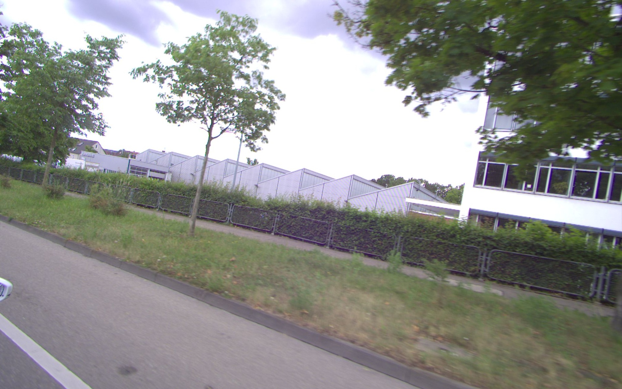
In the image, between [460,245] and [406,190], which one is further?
[406,190]

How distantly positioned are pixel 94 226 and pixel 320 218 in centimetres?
700

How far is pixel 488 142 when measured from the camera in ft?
19.0

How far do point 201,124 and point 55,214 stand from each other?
4872mm

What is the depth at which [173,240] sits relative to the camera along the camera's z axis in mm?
6763

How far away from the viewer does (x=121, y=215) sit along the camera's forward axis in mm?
9773

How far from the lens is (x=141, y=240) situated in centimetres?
692

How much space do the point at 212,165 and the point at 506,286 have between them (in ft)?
202

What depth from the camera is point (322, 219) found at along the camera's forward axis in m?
11.9

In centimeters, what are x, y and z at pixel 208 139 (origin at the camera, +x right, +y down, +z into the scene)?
(-256, -152, 789)

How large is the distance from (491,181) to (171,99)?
25.9m

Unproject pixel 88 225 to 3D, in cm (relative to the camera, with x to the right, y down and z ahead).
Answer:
(-563, 53, 805)

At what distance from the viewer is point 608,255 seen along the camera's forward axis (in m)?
7.87

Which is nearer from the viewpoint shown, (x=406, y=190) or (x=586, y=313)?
(x=586, y=313)

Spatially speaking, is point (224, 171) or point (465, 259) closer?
point (465, 259)

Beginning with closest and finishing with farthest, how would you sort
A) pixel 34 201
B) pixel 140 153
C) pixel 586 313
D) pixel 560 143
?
pixel 560 143 < pixel 586 313 < pixel 34 201 < pixel 140 153

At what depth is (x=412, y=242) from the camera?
401 inches

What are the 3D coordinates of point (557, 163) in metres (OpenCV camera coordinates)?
(4.08, -0.63, 5.32)

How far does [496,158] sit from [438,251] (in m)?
3.91

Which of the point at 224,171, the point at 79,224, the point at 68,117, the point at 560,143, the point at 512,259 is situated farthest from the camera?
the point at 224,171

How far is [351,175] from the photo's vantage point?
4774 cm

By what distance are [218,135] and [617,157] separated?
809 centimetres

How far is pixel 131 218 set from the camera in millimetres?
9431
